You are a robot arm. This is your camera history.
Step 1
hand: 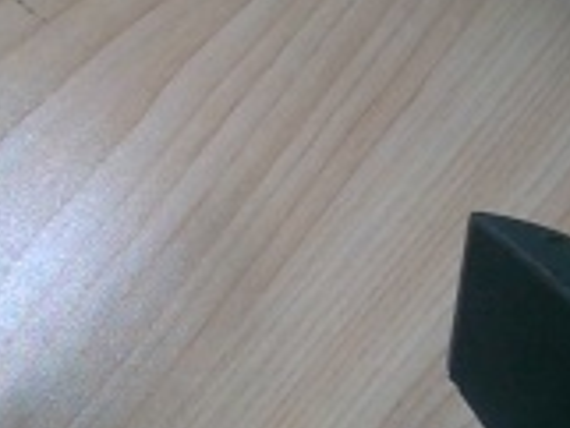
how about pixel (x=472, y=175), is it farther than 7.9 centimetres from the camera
yes
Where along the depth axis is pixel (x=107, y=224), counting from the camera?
around 15.4 centimetres
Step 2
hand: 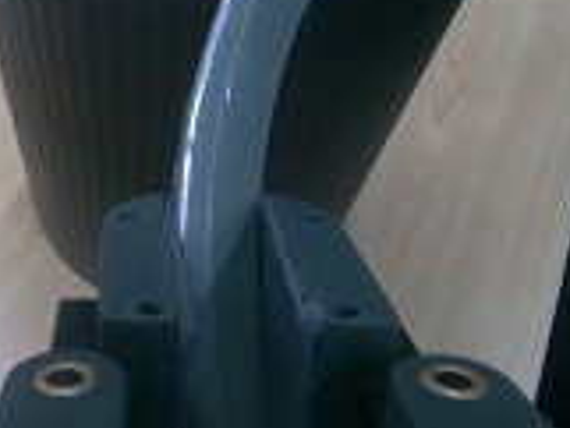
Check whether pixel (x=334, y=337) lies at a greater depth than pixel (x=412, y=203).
no
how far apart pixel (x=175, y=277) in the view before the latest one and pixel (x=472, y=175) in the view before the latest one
around 7.3 centimetres
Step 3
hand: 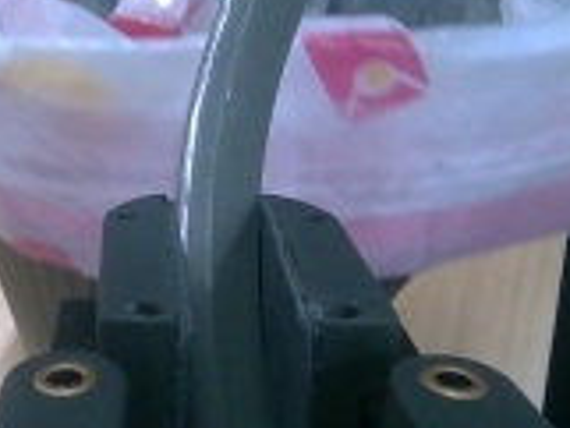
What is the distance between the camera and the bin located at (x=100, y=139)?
around 18.1 centimetres
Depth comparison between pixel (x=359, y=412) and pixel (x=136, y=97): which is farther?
pixel (x=136, y=97)
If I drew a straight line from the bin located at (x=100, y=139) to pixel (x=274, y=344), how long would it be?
around 10.6 centimetres
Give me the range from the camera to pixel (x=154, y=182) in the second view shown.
around 34.1 centimetres
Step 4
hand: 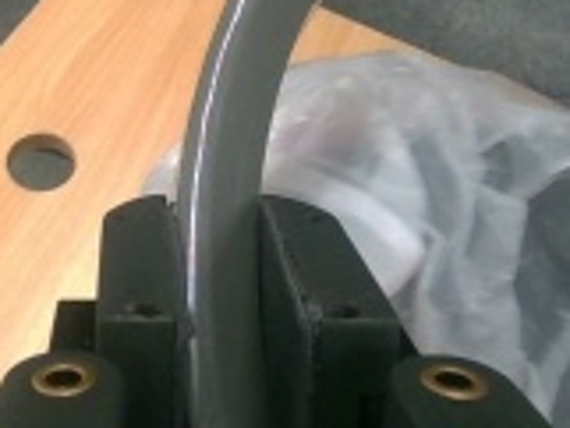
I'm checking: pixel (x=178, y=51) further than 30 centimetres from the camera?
yes
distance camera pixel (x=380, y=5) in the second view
around 26.9 centimetres
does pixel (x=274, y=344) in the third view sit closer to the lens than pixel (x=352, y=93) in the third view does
yes
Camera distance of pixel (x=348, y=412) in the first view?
around 15.3 centimetres
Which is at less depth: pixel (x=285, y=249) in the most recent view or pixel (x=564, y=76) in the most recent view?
pixel (x=285, y=249) in the most recent view
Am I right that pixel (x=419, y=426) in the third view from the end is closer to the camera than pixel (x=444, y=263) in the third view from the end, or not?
yes
